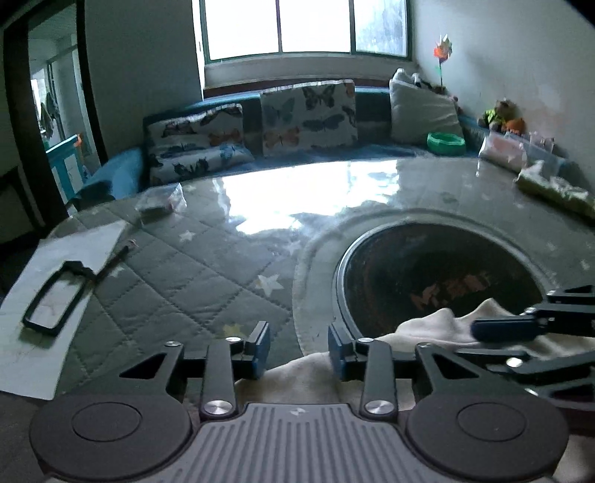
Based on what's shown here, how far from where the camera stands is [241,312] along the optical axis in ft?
0.732

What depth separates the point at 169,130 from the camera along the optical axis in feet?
4.459

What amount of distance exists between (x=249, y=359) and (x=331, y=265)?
0.562ft

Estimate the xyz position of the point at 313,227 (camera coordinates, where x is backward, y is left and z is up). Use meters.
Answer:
(-0.317, -0.017, 0.040)

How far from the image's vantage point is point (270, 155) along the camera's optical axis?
1534 mm

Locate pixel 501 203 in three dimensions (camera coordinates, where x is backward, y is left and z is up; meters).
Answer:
(-0.363, -0.337, 0.098)

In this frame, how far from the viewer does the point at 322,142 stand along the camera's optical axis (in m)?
1.545

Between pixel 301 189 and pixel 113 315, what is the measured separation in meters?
0.301

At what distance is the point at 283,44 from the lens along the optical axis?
1911 mm

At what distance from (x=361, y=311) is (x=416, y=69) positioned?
2.949 metres

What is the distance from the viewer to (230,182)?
1.418 feet

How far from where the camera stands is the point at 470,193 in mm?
387

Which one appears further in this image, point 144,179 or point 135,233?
point 144,179

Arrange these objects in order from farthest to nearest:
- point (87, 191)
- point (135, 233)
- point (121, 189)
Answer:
point (121, 189)
point (87, 191)
point (135, 233)

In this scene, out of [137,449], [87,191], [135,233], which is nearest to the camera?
[137,449]

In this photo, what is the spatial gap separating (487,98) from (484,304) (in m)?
2.211

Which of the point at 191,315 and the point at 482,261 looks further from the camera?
the point at 482,261

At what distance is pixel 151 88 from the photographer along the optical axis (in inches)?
52.53

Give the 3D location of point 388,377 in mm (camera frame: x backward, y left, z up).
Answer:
(-76, -27, -35)

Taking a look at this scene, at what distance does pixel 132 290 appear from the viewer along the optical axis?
24.6cm

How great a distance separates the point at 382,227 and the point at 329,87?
5.052 ft

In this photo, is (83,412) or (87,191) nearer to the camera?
(83,412)

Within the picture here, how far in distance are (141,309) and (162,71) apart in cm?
180.1
